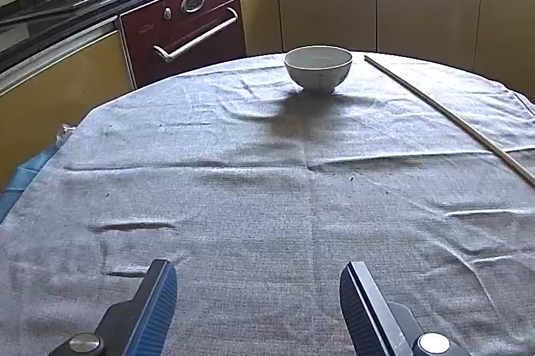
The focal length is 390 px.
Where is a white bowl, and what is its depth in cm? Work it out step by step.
Pixel: (306, 68)
Edge pixels: (287, 69), (348, 69)
Span in the image = 348 - 287 = 61 px
Physical span: about 9.8 cm
Depth = focal length * physical span / span in the image = 390 * 9.8 / 61 = 62.7 cm
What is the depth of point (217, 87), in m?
0.71
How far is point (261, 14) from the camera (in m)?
1.48
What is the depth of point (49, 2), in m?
0.90
